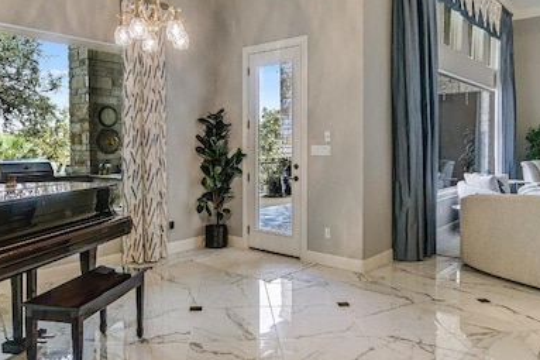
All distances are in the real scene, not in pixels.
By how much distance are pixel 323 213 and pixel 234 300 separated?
4.77 ft

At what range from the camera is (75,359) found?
7.38ft

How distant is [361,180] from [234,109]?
185cm

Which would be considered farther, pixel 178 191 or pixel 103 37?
pixel 178 191

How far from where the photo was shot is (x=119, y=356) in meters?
2.63

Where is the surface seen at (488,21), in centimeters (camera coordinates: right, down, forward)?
(370, -268, 724)

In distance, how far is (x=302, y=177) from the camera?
4722 millimetres

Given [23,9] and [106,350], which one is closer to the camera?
[106,350]

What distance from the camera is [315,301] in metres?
3.56

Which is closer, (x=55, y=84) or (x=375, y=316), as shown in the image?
(x=375, y=316)

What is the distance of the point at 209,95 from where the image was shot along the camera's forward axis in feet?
17.6

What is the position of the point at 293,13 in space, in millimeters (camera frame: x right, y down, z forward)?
(260, -1812, 4620)

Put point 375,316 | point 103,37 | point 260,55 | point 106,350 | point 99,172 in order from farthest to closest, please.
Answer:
1. point 99,172
2. point 260,55
3. point 103,37
4. point 375,316
5. point 106,350

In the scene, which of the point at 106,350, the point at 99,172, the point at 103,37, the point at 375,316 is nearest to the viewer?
the point at 106,350

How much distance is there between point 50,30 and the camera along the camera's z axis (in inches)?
149

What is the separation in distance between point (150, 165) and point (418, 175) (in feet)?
9.48

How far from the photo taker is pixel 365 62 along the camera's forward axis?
4216 millimetres

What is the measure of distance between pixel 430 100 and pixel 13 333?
14.7 ft

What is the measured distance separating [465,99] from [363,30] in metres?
3.89

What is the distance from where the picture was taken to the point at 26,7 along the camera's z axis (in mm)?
3618

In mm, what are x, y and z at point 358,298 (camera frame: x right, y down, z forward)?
(723, 957, 3621)

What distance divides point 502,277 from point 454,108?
142 inches

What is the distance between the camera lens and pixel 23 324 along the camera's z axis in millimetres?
2880
